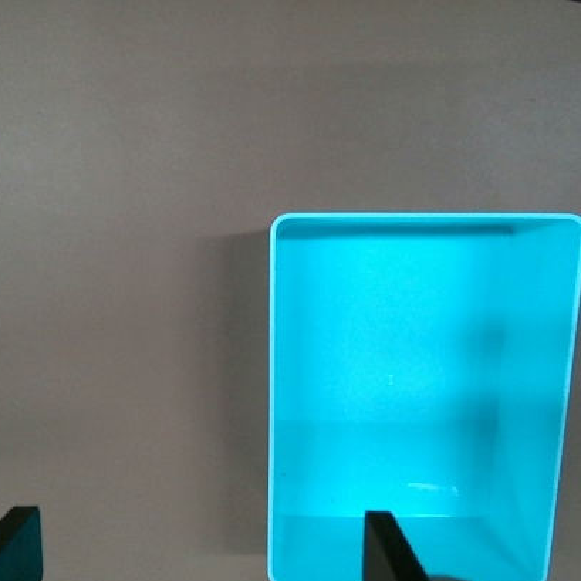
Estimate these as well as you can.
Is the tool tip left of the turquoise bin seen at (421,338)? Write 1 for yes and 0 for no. 1
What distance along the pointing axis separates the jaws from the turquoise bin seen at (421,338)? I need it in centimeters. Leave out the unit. 36.8
